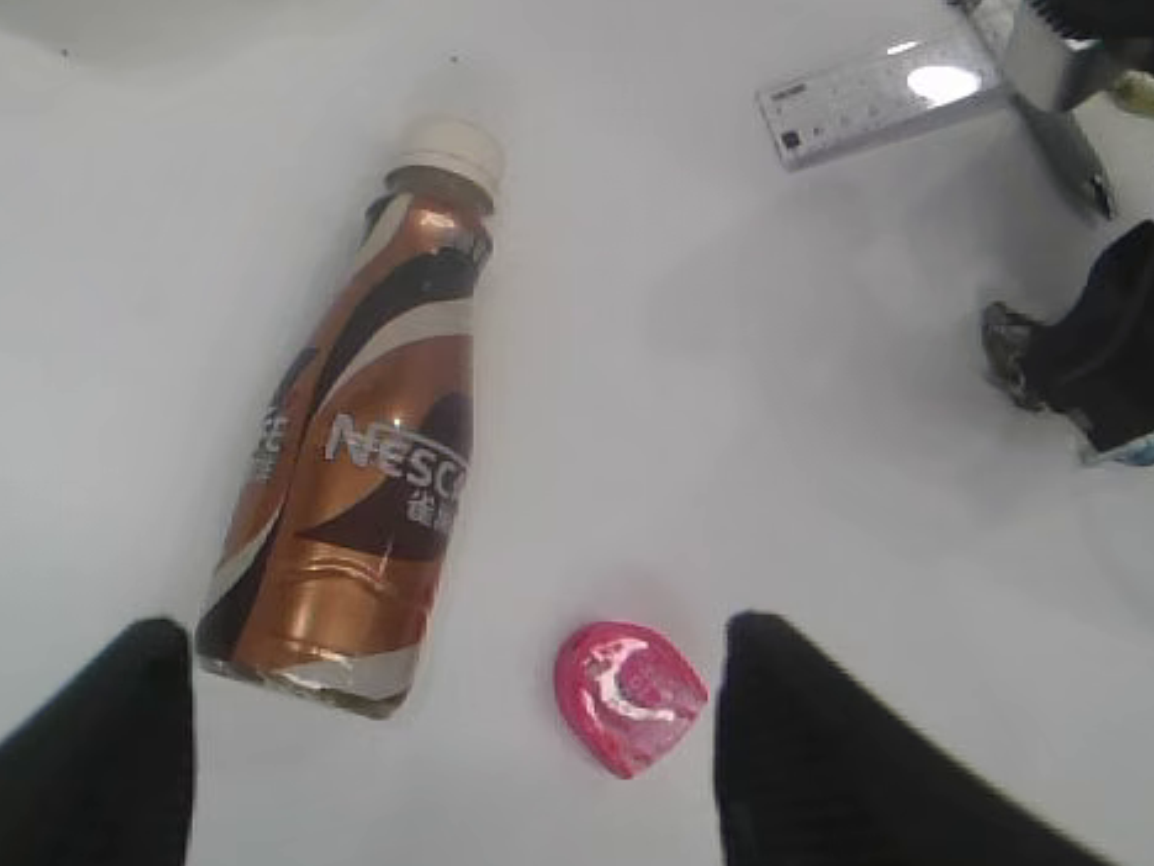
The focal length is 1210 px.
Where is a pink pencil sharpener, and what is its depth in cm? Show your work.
Position in the image: (632, 699)
Edge pixels: (568, 637), (677, 745)
Size in pixels = sqrt((677 - 568)^2 + (745 - 637)^2) = 153 px
Physical size ≈ 4.2 cm
Depth = focal length * physical size / size in pixels = 1210 * 4.2 / 153 = 33.2 cm
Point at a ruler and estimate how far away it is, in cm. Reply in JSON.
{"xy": [879, 87], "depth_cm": 40.6}
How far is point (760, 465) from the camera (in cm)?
38.0
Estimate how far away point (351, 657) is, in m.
0.292
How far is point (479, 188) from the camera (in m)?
0.340
